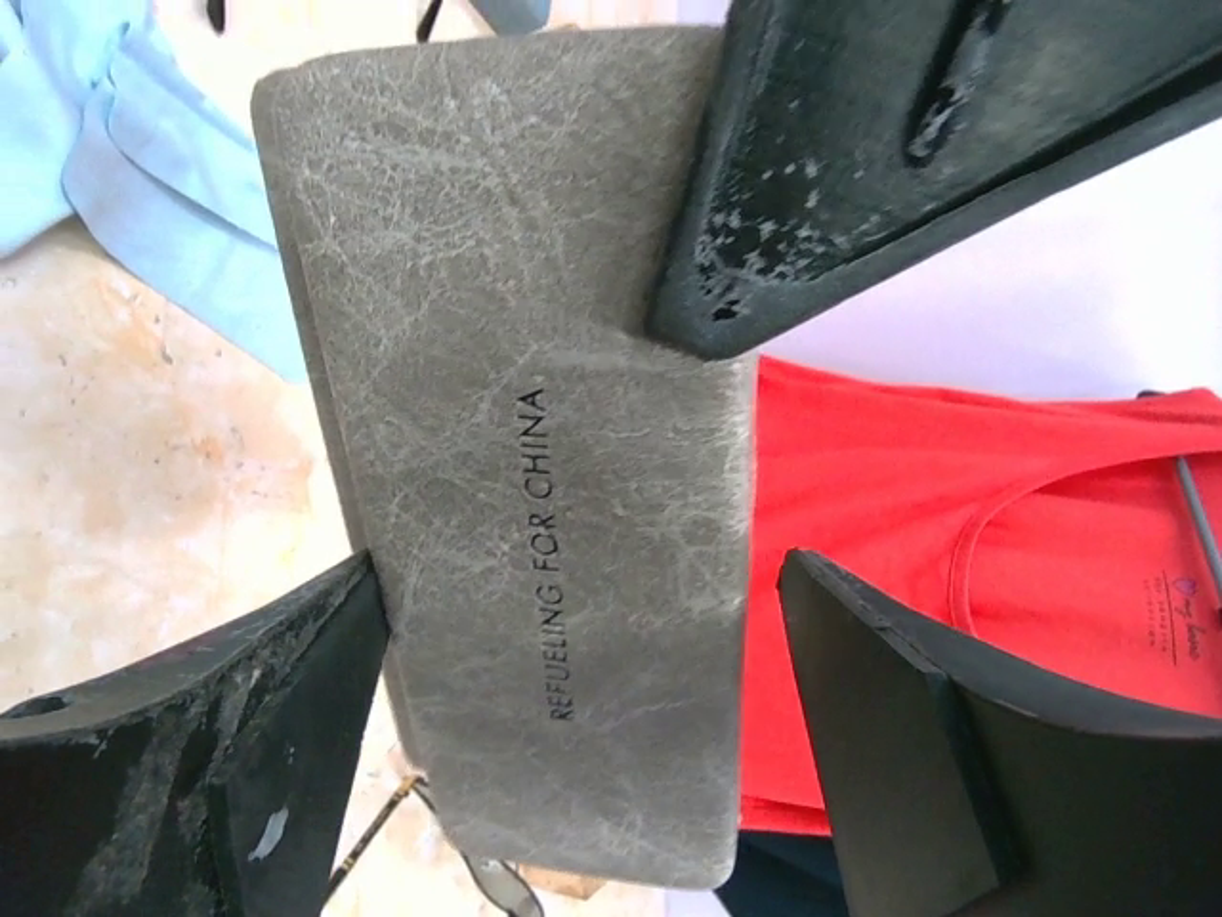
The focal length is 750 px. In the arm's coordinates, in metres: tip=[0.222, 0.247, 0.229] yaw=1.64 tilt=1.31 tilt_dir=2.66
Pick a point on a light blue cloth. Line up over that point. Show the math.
Light blue cloth: at (111, 142)
Where the gripper would land: (6, 548)
Offset right in the image ≈ 0.021 m
Offset up in the image ≈ 0.150 m
Image right, in the arm's axes = (cos(yaw), sin(yaw)) = (cos(1.64), sin(1.64)) = (-0.069, 0.998)
Image up, in the arm's axes = (-sin(yaw), cos(yaw)) = (-0.998, -0.069)
Move = offset right * image right + offset up * image up = 0.021 * (-0.069, 0.998) + 0.150 * (-0.998, -0.069) = (-0.151, 0.011) m
Goal = tip + move = (0.222, 0.247) + (-0.151, 0.011) = (0.071, 0.258) m
Distance to move = sqrt((-0.151)^2 + 0.011^2) = 0.151 m
Lined up before the move (within 0.02 m)? 0.151 >= 0.02, so no
